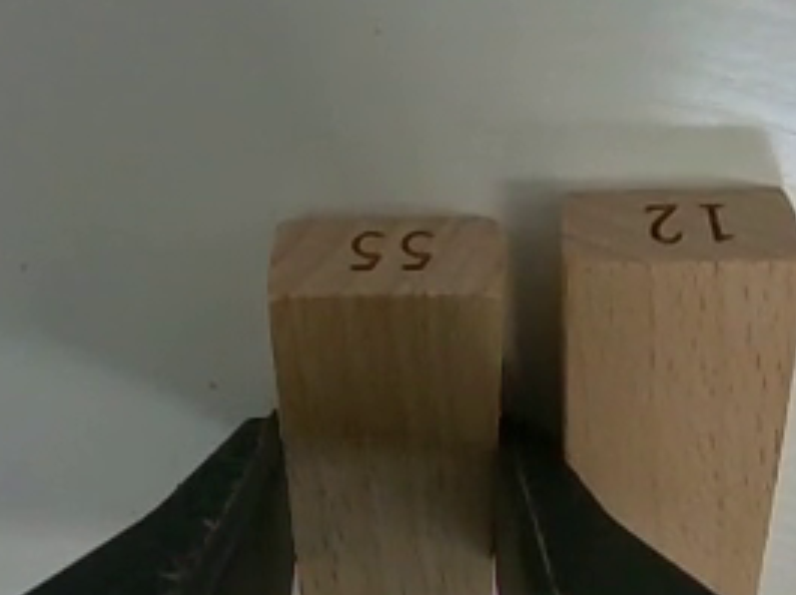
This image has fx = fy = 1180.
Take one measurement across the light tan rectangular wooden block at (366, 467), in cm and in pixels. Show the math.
True span ≈ 2.3 cm
Edges: (286, 467), (491, 467)
Apparent span = 491 - 286 = 205 px
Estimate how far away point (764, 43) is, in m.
0.116
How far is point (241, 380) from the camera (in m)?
0.145
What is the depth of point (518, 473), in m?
0.121
